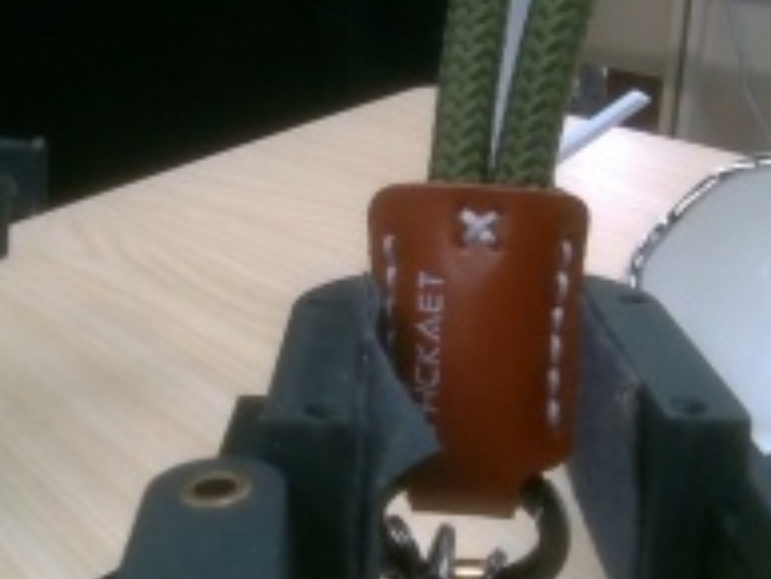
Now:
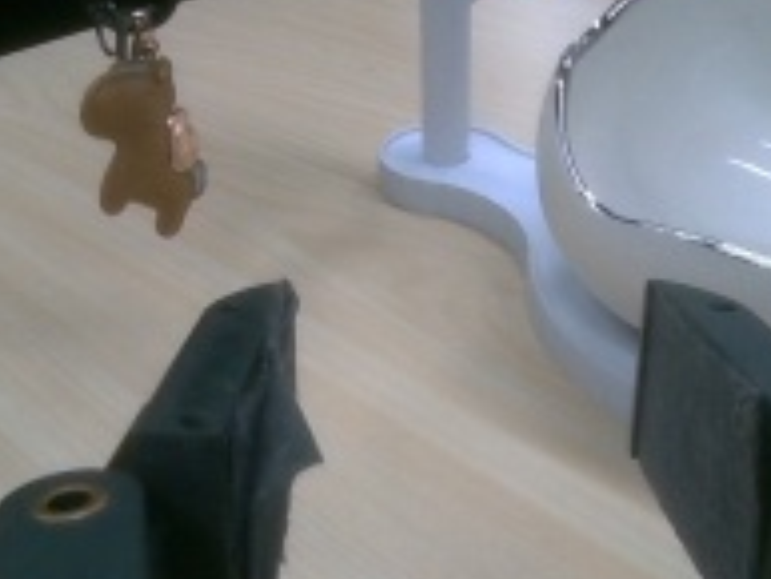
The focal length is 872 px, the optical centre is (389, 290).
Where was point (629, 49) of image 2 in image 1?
[701, 242]
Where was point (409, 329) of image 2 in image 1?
hidden
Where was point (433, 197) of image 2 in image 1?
hidden
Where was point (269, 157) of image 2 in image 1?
hidden
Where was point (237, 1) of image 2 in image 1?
[301, 145]
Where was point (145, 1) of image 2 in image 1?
moved
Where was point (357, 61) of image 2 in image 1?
hidden
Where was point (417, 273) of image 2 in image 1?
hidden
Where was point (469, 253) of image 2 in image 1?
hidden
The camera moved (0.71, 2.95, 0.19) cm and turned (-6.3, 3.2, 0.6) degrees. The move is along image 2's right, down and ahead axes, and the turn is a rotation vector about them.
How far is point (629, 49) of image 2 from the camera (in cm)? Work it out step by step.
Same point in image 1: (701, 242)
Lens distortion: small
Corrected for the turn = (701, 242) rotated by (6.3, -3.2, -0.6) degrees = (649, 144)
Shift in y = 144 - 49 = 95 px
Pixels from centre = 144 - 290 = -146 px
Depth = (focal length * move down - pixels from centre * move ahead) / shift = (872 * 2.95 - (-146) * 0.19) / 95 = (2572.4 - (-27.74)) / 95 = 2600.14 / 95 = 27.4 cm
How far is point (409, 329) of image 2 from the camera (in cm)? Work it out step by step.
Same point in image 1: hidden, so can't triangulate
Estimated depth ≈ 29.7 cm
